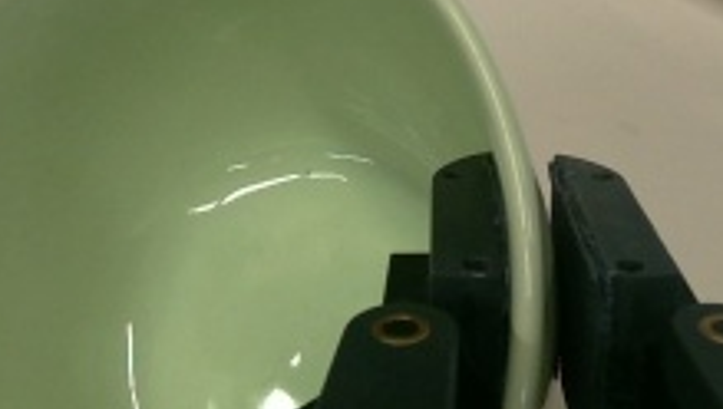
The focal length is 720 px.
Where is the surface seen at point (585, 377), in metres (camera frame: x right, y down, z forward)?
(0.024, 0.018, 0.074)

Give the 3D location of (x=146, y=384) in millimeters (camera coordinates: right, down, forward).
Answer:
(-47, 40, 169)

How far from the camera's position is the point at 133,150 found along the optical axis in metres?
0.16

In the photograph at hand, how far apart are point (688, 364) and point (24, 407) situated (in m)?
0.13

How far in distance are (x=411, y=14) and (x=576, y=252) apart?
0.137 ft

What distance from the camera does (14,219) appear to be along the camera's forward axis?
0.495 feet

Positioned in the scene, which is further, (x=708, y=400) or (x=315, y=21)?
(x=315, y=21)

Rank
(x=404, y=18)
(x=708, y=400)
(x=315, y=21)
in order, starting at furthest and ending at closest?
1. (x=315, y=21)
2. (x=404, y=18)
3. (x=708, y=400)

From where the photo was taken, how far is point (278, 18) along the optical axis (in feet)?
0.44

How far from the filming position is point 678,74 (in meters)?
0.17

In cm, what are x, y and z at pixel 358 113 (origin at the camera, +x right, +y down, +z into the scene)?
(0.0, -1.9, 15.1)

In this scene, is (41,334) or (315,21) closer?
(315,21)

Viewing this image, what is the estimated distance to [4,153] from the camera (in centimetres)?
14.5

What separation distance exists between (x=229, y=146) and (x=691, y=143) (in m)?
0.11

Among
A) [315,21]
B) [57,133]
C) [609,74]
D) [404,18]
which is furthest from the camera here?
[609,74]

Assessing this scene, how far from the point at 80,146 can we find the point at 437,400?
0.12 meters

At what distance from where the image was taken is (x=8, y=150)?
0.14m

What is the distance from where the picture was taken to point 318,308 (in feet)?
0.54

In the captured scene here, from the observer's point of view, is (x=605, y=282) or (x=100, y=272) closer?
(x=605, y=282)

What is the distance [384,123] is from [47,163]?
0.07 m

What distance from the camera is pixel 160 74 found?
15.1 cm

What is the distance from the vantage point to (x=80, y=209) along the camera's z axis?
0.16 meters
